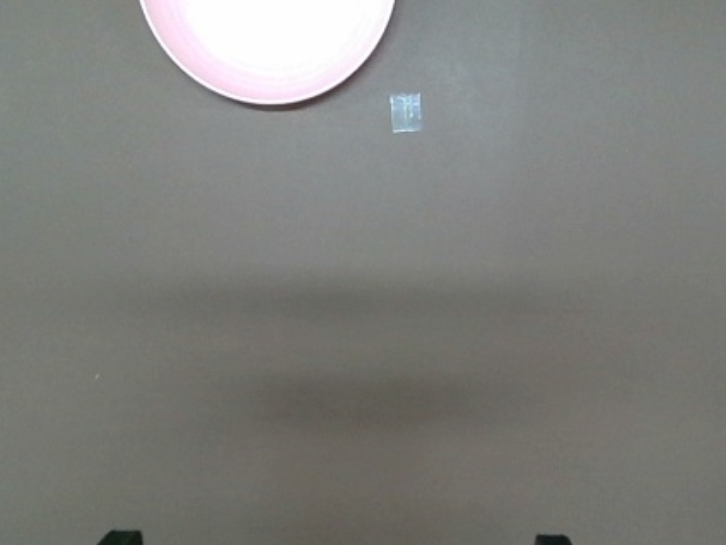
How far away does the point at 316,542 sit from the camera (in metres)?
0.600

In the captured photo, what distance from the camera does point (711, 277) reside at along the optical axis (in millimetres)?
557

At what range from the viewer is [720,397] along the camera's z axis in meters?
0.573

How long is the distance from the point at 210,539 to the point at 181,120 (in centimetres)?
37.2

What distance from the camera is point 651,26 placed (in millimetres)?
528

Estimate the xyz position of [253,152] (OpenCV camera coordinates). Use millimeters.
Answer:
(-89, -98, 549)

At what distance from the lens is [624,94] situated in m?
0.536

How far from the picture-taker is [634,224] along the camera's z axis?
21.71 inches

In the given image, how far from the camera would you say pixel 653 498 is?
1.928 ft

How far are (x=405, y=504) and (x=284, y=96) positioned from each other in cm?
36.9

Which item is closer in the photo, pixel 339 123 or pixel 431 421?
pixel 339 123

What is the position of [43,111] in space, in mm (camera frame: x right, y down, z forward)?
(-259, -130, 548)

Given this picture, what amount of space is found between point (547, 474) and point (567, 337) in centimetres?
12.8

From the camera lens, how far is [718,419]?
1.889ft

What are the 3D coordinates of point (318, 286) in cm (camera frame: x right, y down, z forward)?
(-3.7, 1.2, 56.5)

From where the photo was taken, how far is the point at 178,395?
0.582m

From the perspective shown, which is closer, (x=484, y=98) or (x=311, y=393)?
(x=484, y=98)

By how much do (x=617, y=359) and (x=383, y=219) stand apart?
23.8 cm

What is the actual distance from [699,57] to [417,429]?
15.30 inches

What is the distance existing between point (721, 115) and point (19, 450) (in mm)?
670

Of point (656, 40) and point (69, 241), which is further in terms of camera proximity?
point (69, 241)
